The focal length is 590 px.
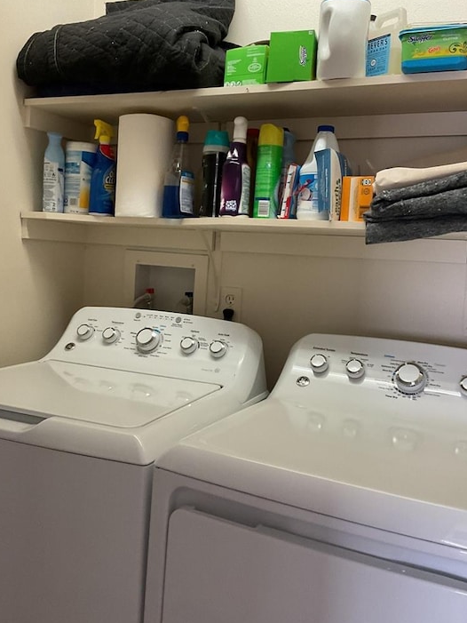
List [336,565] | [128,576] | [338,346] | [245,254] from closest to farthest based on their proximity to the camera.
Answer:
[336,565], [128,576], [338,346], [245,254]

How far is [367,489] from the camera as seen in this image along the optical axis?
2.74ft

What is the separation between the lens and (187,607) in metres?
0.94

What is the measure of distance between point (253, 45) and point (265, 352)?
81 cm

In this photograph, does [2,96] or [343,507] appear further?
[2,96]

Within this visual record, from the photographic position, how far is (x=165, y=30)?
134 cm

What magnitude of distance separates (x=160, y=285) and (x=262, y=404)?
2.34ft

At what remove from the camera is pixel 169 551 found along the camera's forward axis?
956mm

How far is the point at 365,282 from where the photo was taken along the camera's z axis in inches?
61.4

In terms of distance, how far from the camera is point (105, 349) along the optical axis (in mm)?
1545

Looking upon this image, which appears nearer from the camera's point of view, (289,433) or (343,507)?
(343,507)

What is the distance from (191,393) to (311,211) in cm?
49

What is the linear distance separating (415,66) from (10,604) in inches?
51.0

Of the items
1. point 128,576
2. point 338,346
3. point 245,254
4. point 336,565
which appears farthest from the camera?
point 245,254

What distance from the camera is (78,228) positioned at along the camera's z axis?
72.7 inches

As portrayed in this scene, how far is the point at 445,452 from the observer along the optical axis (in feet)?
3.33

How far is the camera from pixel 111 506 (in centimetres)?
99

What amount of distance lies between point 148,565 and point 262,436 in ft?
0.92

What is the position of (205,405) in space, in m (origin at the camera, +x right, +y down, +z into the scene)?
(-0.06, 0.19, 1.23)

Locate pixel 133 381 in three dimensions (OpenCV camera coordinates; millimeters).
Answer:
(-233, 163, 1382)

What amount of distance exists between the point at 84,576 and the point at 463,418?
78cm

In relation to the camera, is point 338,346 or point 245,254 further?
point 245,254

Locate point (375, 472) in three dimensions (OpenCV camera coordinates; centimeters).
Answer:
(21, 24, 90)
